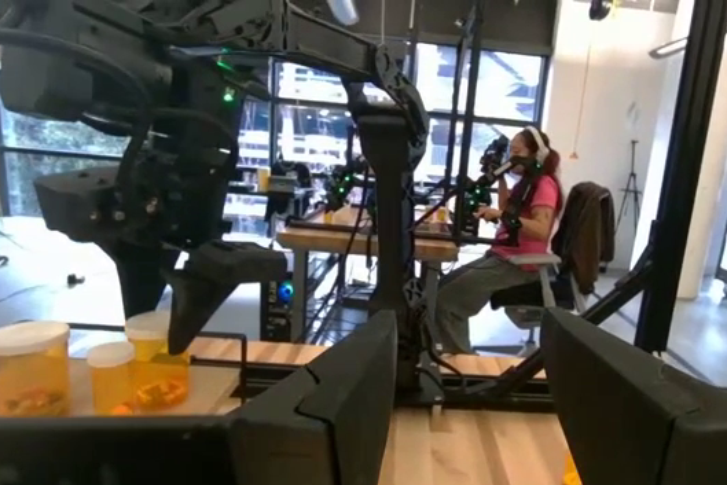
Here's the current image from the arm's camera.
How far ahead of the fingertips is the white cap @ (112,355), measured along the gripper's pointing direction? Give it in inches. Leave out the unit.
6.1

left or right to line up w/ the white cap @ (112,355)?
left

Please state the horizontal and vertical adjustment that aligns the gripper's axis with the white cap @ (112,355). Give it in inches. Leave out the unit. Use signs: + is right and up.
[-8.7, -4.3]

